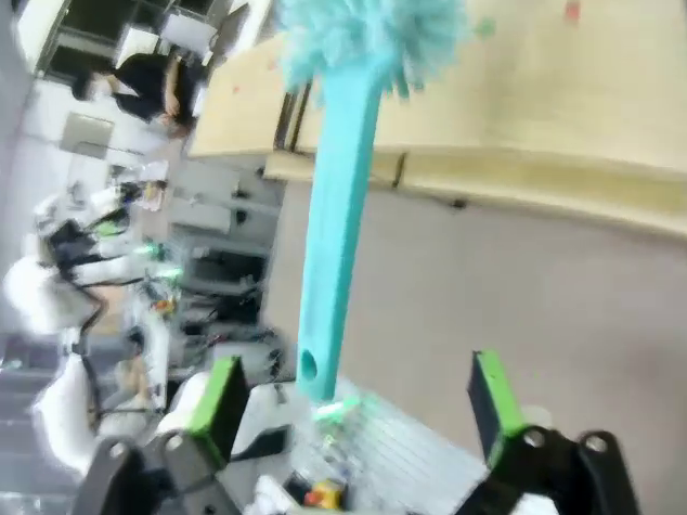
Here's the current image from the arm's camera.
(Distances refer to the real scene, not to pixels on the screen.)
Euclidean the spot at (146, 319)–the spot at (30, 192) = 396.2 centimeters
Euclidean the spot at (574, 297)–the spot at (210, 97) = 72.3 centimeters
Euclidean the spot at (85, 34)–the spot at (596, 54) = 594.6 centimeters
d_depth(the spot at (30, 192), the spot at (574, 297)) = 393.8 centimeters
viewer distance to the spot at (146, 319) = 256.7 centimeters
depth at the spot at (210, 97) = 69.3 centimeters
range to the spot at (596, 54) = 19.0 centimeters
